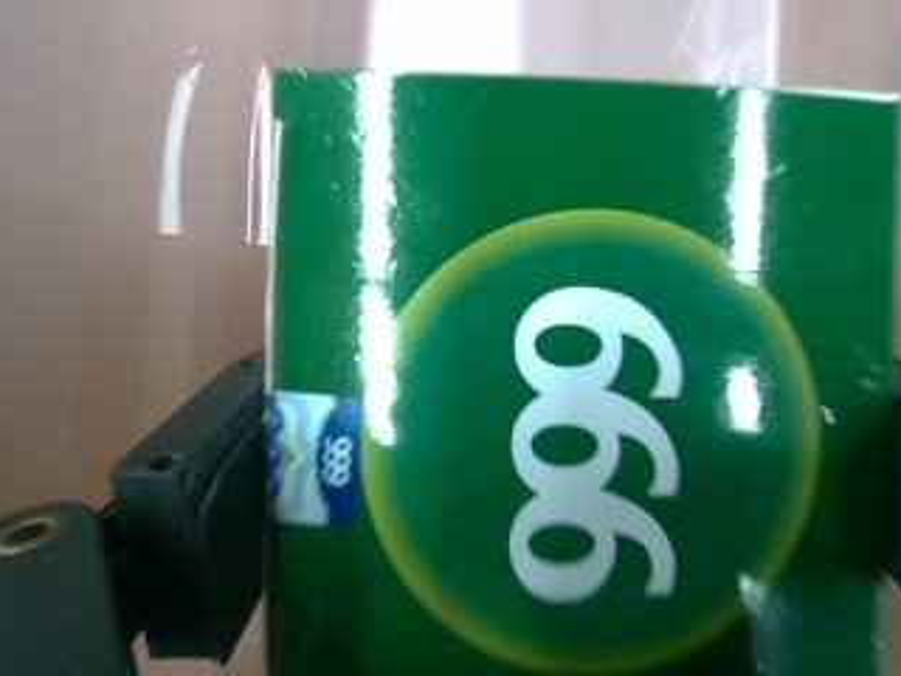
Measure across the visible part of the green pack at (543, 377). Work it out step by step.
True span ~ 7.5 cm
Endpoints: (267, 371), (889, 385)
Span in the image = sqrt((889 - 267)**2 + (385 - 371)**2) = 622 px
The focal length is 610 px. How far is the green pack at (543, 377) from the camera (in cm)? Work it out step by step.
Distance from the camera = focal length * true span / span in the image = 610 * 7.5 / 622 = 7.4 cm
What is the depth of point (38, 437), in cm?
19.3
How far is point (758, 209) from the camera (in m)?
0.072
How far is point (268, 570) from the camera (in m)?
0.074
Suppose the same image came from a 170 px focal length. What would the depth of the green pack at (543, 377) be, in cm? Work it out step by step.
Distance from the camera = focal length * true span / span in the image = 170 * 7.5 / 622 = 2.0 cm
